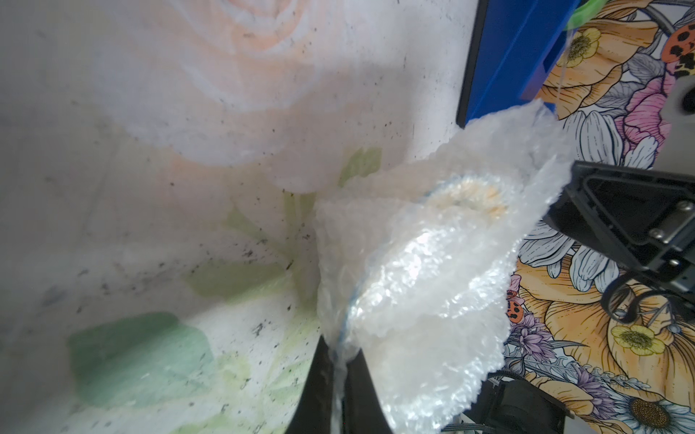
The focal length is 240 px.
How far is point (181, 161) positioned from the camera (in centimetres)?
7.3

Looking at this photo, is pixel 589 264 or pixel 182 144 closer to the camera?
pixel 182 144

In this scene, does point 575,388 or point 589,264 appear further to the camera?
point 575,388

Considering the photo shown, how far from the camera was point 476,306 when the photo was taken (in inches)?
5.37

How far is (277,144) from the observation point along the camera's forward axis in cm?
9.4

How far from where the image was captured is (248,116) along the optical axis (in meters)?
0.084

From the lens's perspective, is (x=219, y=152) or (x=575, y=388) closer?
(x=219, y=152)

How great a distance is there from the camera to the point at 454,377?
0.127 metres

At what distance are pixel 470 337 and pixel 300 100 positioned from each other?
14.5cm

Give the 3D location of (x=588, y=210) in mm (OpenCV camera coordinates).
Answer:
(187, 0, 183)

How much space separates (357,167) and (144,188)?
9.1cm

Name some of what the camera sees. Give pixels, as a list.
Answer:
- bowl (466, 195)

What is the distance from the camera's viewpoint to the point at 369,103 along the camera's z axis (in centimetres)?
12.6

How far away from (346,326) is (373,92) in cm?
10.5

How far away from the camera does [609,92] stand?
447mm

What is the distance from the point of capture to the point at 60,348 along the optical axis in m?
0.064

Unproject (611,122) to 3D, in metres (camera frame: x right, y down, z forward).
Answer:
(0.507, -0.153, 0.452)

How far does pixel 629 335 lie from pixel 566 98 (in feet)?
1.534
